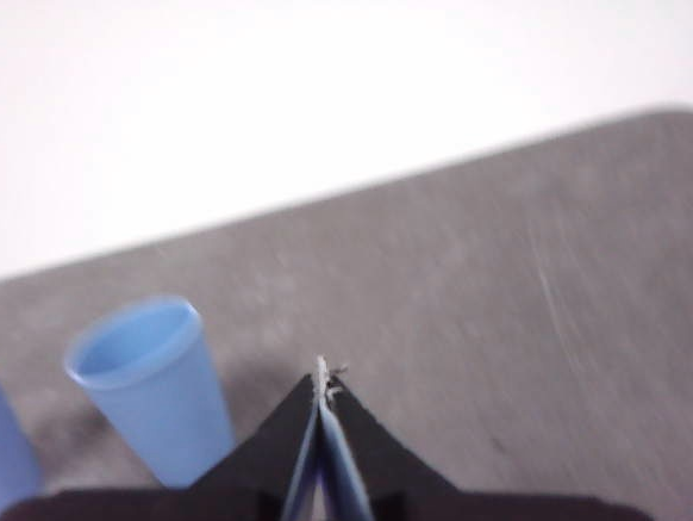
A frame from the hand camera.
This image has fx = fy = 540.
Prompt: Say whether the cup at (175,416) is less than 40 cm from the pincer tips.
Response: yes

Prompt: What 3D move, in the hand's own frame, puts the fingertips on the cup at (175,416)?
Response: 8.9 cm to the left / 12.2 cm down / 16.2 cm forward

